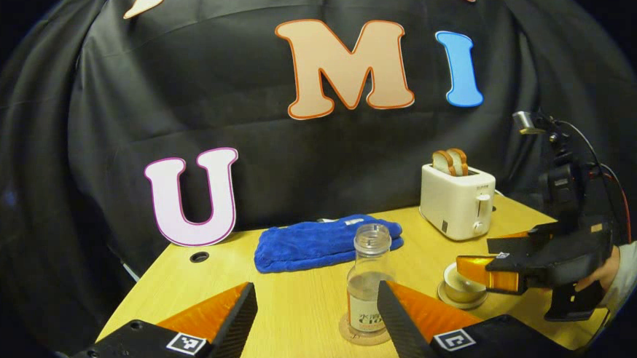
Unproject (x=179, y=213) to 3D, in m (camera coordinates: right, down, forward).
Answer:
(-0.377, 0.104, 0.547)

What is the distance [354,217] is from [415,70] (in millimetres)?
494

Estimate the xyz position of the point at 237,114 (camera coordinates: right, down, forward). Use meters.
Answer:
(-0.199, -0.183, 0.536)

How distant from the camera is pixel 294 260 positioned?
1.469 ft

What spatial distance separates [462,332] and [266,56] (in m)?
0.629

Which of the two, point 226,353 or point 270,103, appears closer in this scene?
point 226,353

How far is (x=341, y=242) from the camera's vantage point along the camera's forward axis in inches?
18.97

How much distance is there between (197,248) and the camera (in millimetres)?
550

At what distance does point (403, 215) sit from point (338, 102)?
1.276 feet

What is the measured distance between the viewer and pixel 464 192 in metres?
0.407

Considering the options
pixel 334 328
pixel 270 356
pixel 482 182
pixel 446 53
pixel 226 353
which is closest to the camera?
pixel 226 353

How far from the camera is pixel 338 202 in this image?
0.653m

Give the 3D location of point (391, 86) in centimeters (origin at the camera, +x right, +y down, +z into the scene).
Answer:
(18.9, -27.3, 53.8)

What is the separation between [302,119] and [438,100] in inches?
15.56

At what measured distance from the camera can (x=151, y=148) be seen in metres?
0.517

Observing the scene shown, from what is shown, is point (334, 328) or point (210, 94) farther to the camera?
point (210, 94)

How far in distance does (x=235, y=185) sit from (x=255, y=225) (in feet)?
0.485

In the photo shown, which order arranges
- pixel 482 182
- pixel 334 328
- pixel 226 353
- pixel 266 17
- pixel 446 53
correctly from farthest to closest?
pixel 446 53 → pixel 266 17 → pixel 482 182 → pixel 334 328 → pixel 226 353

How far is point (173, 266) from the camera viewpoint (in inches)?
17.77

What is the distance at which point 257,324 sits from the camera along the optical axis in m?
0.285

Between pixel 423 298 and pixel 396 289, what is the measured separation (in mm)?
20

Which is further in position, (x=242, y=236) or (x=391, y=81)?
(x=242, y=236)

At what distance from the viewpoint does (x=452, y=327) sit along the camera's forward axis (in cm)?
7.1
